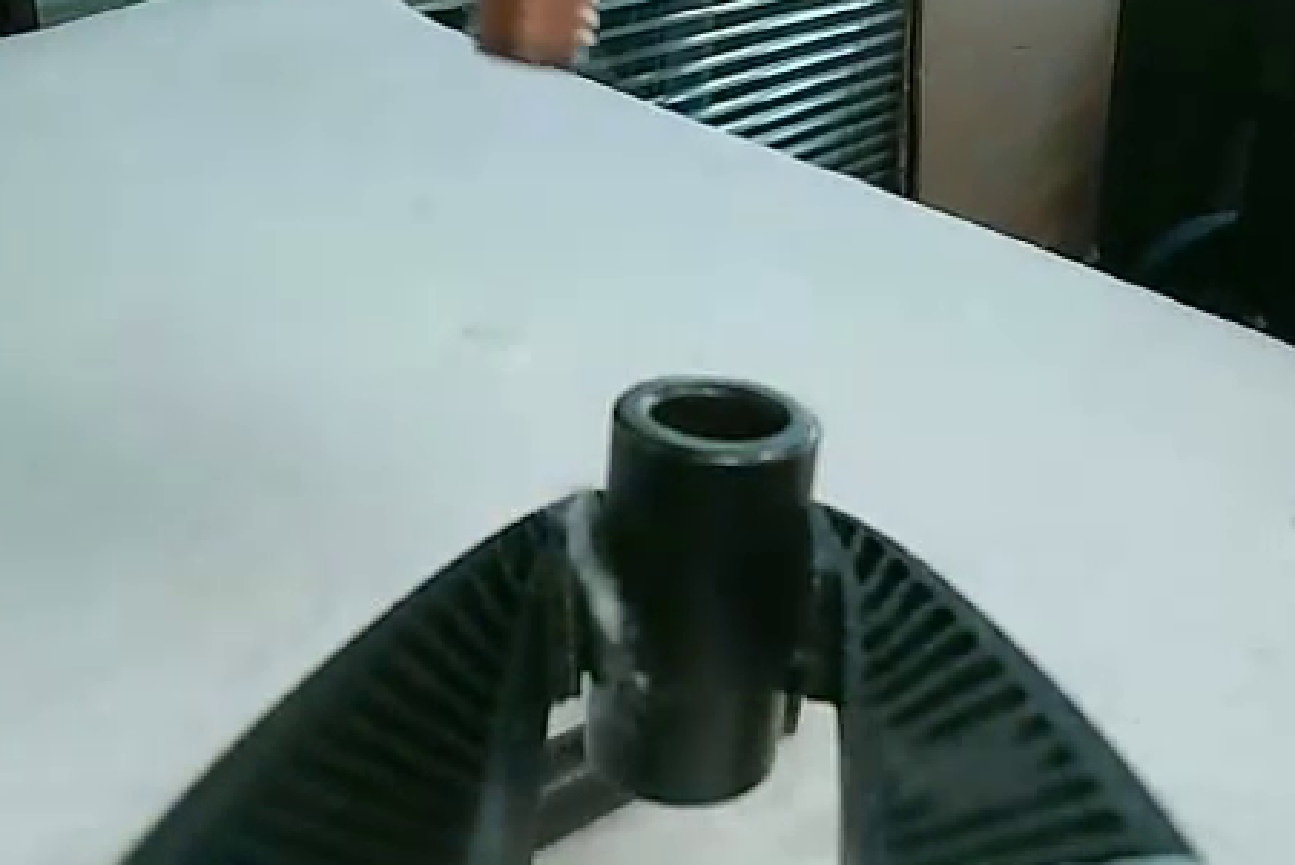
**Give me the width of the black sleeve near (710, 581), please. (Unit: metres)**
Around 0.022 metres across.

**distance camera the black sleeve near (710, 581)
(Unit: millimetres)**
It's roughly 119 millimetres from the lens.

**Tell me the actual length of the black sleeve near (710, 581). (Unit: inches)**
That's around 1.6 inches.

